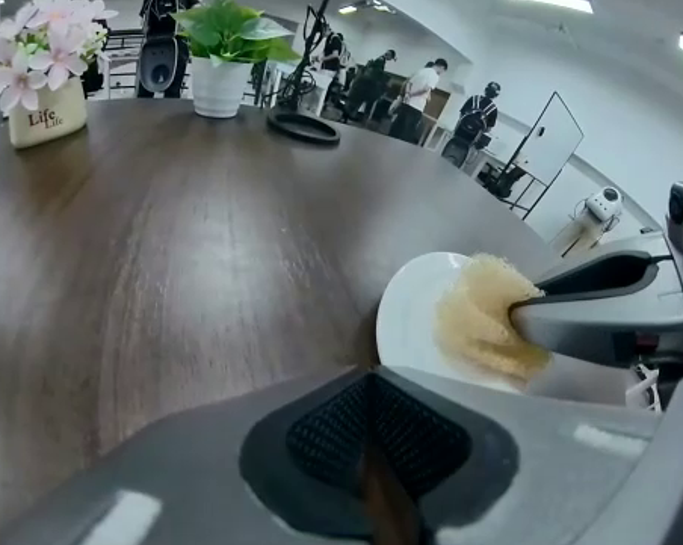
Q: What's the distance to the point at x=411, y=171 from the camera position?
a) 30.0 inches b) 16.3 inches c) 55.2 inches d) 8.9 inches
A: b)
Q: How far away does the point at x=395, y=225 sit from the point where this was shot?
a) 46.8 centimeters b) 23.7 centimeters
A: b)
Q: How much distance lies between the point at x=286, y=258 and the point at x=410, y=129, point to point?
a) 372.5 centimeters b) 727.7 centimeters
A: a)
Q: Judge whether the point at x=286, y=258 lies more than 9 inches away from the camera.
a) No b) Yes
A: a)
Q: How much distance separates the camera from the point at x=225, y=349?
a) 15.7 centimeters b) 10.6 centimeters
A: b)
